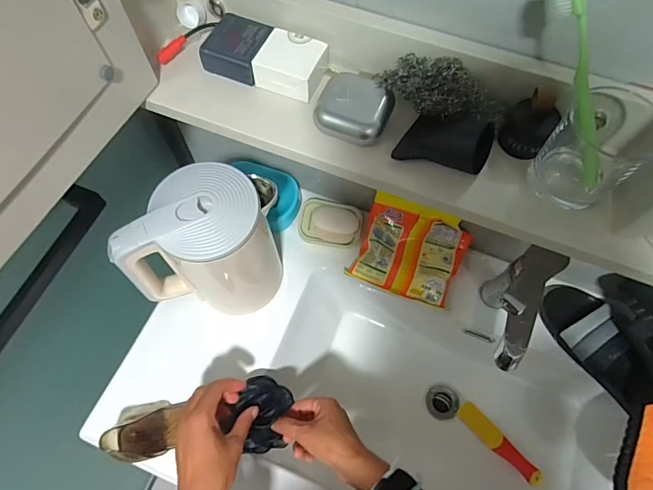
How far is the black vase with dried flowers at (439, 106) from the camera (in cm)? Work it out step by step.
Opposite edges: (373, 77), (478, 173)
True size across the line of sight ~ 13.6 cm
Size in pixels = sqrt((478 - 373)**2 + (173 - 77)**2) = 142 px
Focal length ~ 410 px
Depth = focal length * true size / size in pixels = 410 * 13.6 / 142 = 39.3 cm
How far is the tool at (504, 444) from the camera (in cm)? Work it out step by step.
Opposite edges: (460, 405), (539, 484)
True size across the line of sight ~ 18.9 cm
Size in pixels = sqrt((539 - 460)**2 + (484 - 405)**2) = 112 px
Depth = focal length * true size / size in pixels = 410 * 18.9 / 112 = 69.2 cm
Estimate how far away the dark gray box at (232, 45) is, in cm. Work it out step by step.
Opposite edges: (203, 68), (273, 27)
True size across the line of sight ~ 8.4 cm
Size in pixels = sqrt((273 - 203)**2 + (68 - 27)**2) = 81 px
Depth = focal length * true size / size in pixels = 410 * 8.4 / 81 = 42.5 cm
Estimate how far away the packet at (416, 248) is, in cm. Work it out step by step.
Opposite edges: (365, 233), (459, 268)
True size across the line of sight ~ 16.0 cm
Size in pixels = sqrt((459 - 365)**2 + (268 - 233)**2) = 100 px
Depth = focal length * true size / size in pixels = 410 * 16.0 / 100 = 65.6 cm
